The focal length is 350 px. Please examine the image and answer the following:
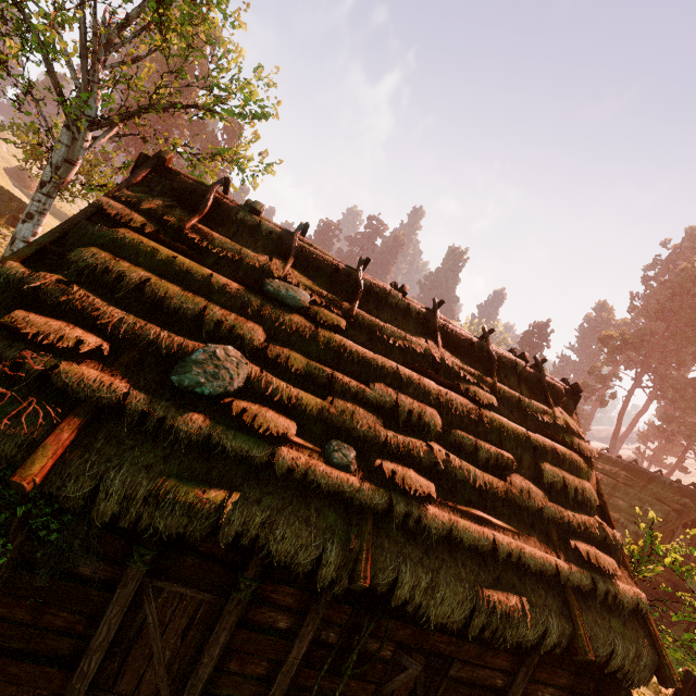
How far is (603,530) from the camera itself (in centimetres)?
735

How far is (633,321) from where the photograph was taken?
224 feet

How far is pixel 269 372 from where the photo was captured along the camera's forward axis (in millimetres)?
5836

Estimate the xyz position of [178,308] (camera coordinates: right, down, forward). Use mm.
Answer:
(-2728, -640, 5613)

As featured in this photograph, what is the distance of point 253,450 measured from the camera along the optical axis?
4809mm

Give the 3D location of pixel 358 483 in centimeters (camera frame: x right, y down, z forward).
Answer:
(16, 205, 527)

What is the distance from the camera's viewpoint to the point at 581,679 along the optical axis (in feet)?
20.8

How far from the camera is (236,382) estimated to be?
17.2 ft

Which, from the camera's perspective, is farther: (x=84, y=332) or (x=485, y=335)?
(x=485, y=335)

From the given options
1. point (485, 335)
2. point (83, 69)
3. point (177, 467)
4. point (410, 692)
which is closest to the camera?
point (177, 467)

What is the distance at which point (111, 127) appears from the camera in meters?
12.7

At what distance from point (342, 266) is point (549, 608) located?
7.55 metres

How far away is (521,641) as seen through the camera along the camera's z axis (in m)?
5.50

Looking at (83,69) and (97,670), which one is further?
(83,69)

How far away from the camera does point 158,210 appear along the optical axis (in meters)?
6.63

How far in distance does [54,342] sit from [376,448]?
4.83 meters

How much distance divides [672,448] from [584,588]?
74.5 meters

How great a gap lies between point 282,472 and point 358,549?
148cm

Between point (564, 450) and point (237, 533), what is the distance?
7499 mm

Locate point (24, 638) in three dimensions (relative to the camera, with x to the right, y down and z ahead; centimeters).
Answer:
(-406, 365, 437)

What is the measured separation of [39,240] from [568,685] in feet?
38.3

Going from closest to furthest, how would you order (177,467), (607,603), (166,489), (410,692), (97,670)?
(166,489) → (177,467) → (97,670) → (410,692) → (607,603)

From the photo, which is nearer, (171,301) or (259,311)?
(171,301)
